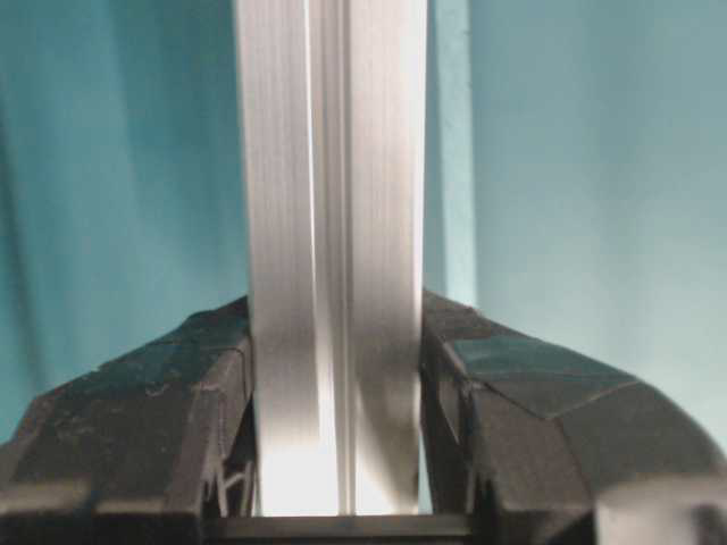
From the viewpoint of this photo, pixel (603, 302) is 32.8cm away.
From the viewpoint of this photo, pixel (613, 235) is 32.0cm away.
From the viewpoint of this photo, pixel (586, 199) is 31.7cm away.
From the viewpoint of this photo, pixel (88, 178) is 32.4cm away.
